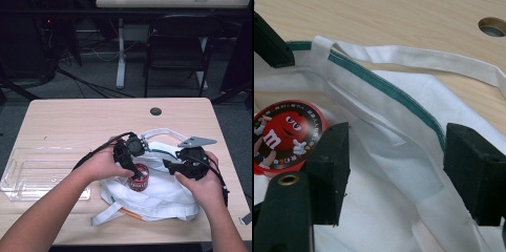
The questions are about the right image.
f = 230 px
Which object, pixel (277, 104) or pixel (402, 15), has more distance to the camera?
Pixel (402, 15).

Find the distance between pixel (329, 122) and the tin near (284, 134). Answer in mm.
70 millimetres.

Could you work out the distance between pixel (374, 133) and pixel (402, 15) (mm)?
260 millimetres.

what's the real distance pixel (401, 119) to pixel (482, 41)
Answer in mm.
243 millimetres.

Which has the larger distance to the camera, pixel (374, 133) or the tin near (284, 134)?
Pixel (374, 133).

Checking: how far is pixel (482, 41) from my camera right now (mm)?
342 millimetres.

